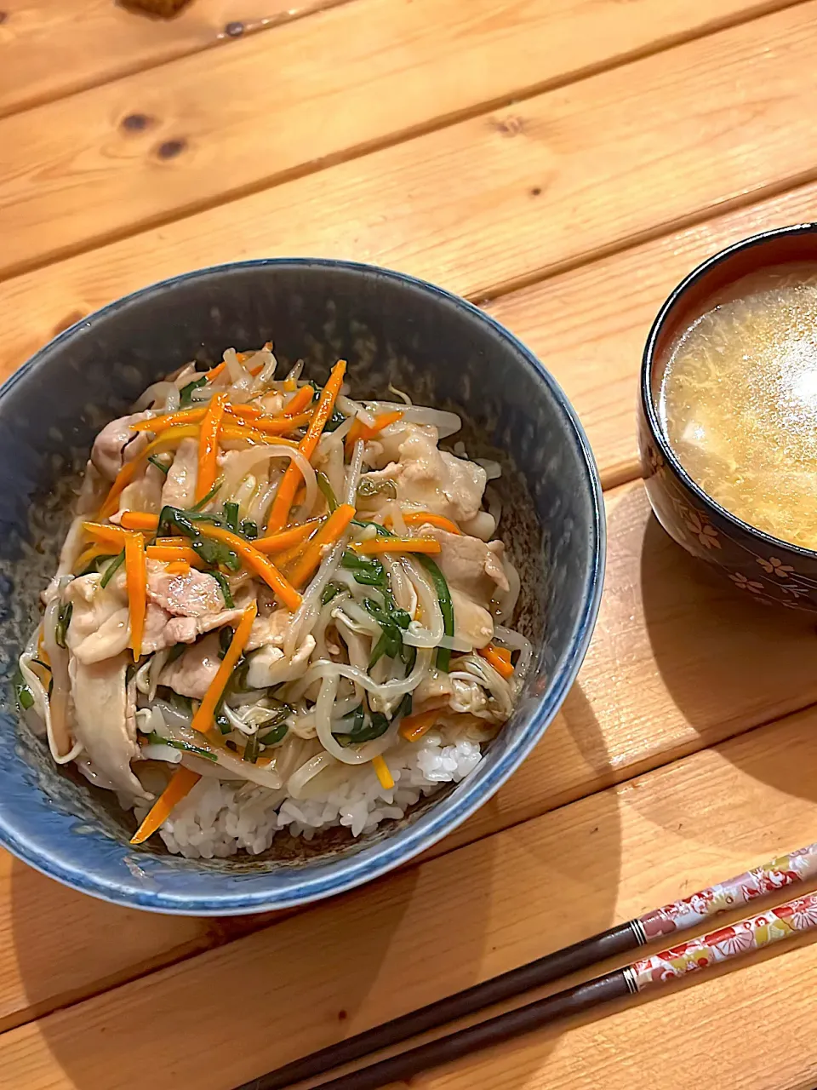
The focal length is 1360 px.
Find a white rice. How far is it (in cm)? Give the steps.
Pixel: (345, 804)
Endpoints: (162, 840), (479, 758)
Size in pixels = sqrt((479 - 162)^2 + (840 - 758)^2) = 327 px
Physical size ≈ 8.7 cm
Distance from the camera = focal length * physical size / size in pixels = 1360 * 8.7 / 327 = 36.2 cm
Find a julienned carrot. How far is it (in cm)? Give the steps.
Pixel: (306, 450)
Endpoints: (271, 532), (343, 360)
Size in pixels = sqrt((343 - 271)^2 + (532 - 360)^2) = 186 px
Physical size ≈ 5.2 cm
Distance from the camera = focal length * physical size / size in pixels = 1360 * 5.2 / 186 = 38.0 cm
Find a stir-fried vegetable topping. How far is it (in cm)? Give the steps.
Pixel: (276, 602)
Endpoints: (31, 715), (481, 501)
Size in pixels = sqrt((481 - 31)^2 + (715 - 501)^2) = 498 px
Physical size ≈ 13.2 cm
Distance from the camera = focal length * physical size / size in pixels = 1360 * 13.2 / 498 = 36.0 cm
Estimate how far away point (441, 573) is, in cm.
37.0
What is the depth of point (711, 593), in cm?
40.9
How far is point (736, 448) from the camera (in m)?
0.383
